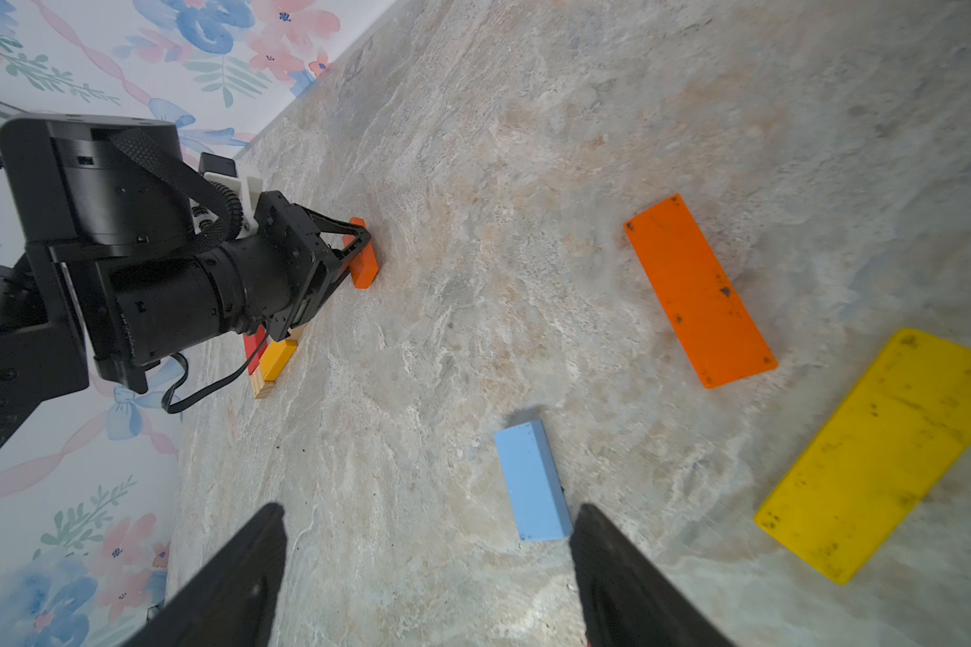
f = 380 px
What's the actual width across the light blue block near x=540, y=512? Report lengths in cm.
3.1 centimeters
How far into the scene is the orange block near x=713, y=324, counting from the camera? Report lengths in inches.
7.1 inches
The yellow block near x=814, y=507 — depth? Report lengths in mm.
151 millimeters
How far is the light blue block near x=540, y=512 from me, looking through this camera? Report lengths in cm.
21.9 centimeters
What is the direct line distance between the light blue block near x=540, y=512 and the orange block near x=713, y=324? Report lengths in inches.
5.2 inches
